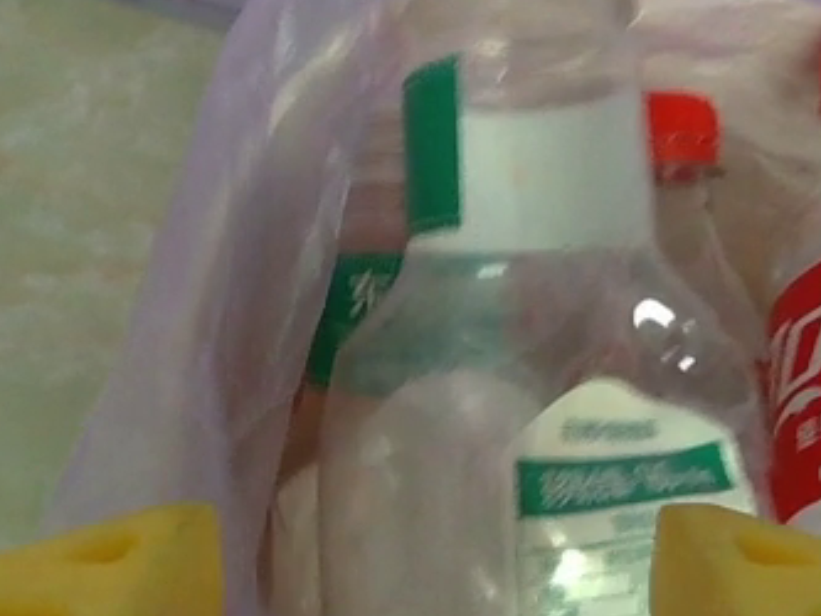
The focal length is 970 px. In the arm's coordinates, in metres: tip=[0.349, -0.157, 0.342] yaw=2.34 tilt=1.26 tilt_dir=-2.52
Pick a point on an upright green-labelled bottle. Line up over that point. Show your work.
Upright green-labelled bottle: pixel (499, 415)
Going straight down, the gripper lands: below the image
Error right in the image ≈ 0.019 m
Error up in the image ≈ 0.024 m
Image right, in the arm's axes = (cos(yaw), sin(yaw)) = (cos(2.34), sin(2.34)) = (-0.696, 0.718)
Image up, in the arm's axes = (-sin(yaw), cos(yaw)) = (-0.718, -0.696)
Move = error right × image right + error up × image up = 0.019 × (-0.696, 0.718) + 0.024 × (-0.718, -0.696) = (-0.030, -0.003) m
Target = tip + move = (0.349, -0.157) + (-0.030, -0.003) = (0.319, -0.160) m
Distance to move = √((-0.030)² + (-0.003)²) = 0.030 m
Already lined up (within 0.02 m)? 0.030 ≥ 0.02, so no
